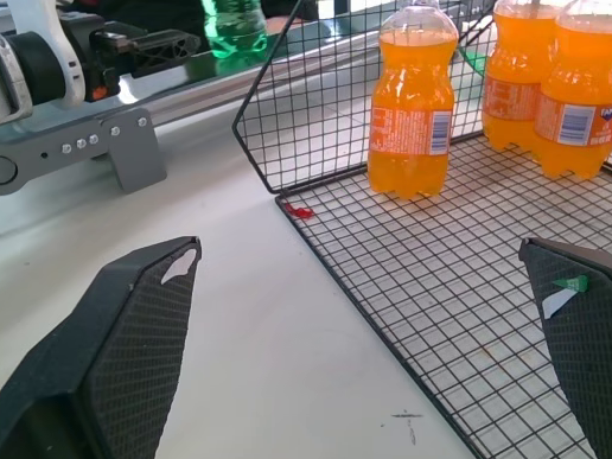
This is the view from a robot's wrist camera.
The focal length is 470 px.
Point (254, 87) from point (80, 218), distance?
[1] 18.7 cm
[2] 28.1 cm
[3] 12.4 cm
1
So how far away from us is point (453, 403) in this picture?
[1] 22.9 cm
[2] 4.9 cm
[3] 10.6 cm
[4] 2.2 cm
1
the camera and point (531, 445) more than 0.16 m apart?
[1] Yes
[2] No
1
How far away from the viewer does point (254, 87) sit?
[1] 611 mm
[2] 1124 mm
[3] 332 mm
3
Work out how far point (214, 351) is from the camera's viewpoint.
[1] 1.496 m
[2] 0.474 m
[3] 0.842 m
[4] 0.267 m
4
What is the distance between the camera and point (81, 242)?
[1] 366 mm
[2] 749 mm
1
